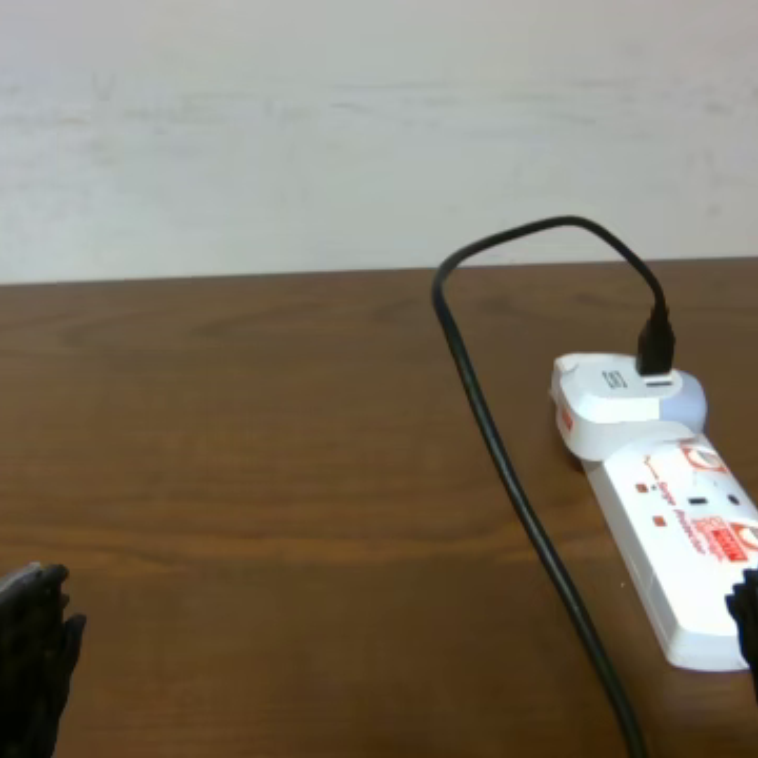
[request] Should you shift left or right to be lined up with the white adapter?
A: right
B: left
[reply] A
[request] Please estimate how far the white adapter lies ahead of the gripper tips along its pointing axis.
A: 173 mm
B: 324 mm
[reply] A
